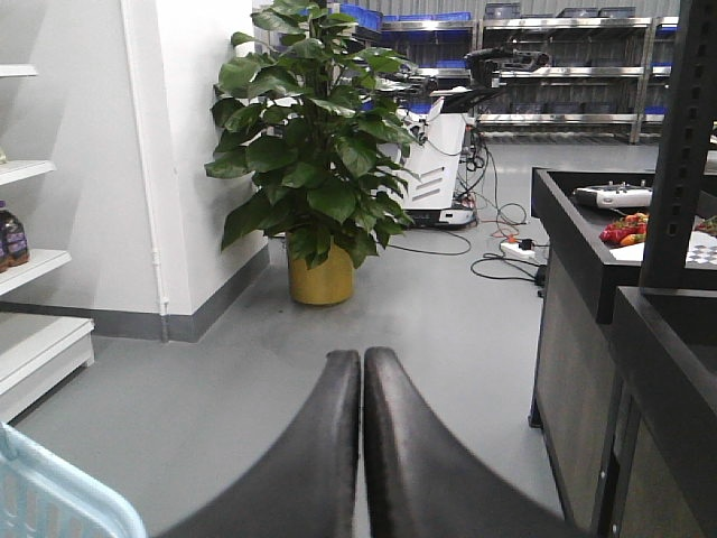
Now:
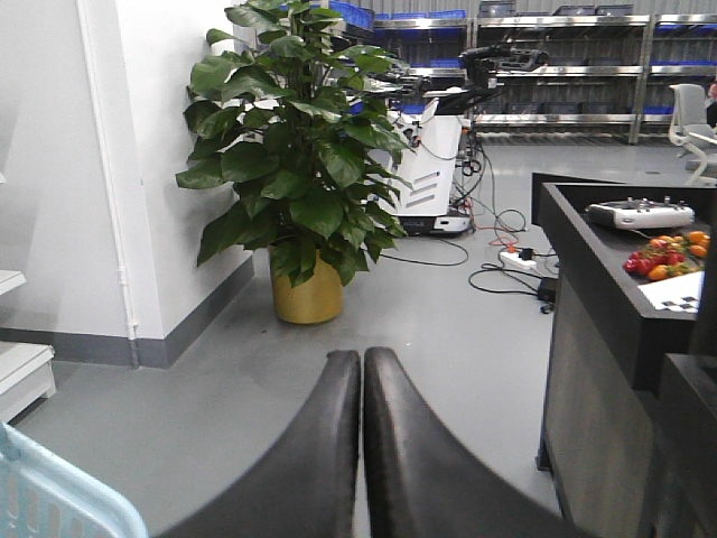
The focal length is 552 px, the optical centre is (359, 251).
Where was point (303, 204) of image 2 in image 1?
[319, 192]
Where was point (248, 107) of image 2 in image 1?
[269, 103]
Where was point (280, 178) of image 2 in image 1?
[299, 169]
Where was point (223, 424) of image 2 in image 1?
[248, 388]
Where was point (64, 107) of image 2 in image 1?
[106, 102]
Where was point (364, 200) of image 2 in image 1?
[375, 190]
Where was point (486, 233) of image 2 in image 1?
[488, 226]
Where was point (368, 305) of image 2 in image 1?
[377, 289]
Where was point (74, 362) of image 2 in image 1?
[109, 337]
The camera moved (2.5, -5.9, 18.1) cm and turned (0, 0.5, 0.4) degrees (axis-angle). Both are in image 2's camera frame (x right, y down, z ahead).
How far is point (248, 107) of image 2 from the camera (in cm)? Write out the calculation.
In image 1: (269, 103)
Lens distortion: small
Corrected for the turn = (269, 103) rotated by (0, -0.5, -0.4) degrees = (263, 103)
Parallax in x = 263 − 248 = 15 px
Pixels from centre = 263 − 359 = -96 px
Depth = (focal length × move right − pixels from centre × move ahead) / parallax = (552 × 2.5 − (-96) × 18.1) / 15 = (1380 − (-1737.6)) / 15 = 3117.6 / 15 = 207.8 cm
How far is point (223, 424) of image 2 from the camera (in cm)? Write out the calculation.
In image 1: (248, 388)
Lens distortion: small
Corrected for the turn = (248, 388) rotated by (0, -0.5, -0.4) degrees = (244, 389)
Parallax in y = 389 − 424 = -35 px
Pixels from centre = 389 − 251 = 138 px
Depth = (focal length × move down − pixels from centre × move ahead) / parallax = (552 × (-5.9) − 138 × 18.1) / (-35) = (-3256.8 − 2497.8) / (-35) = -5754.6 / (-35) = 164.4 cm
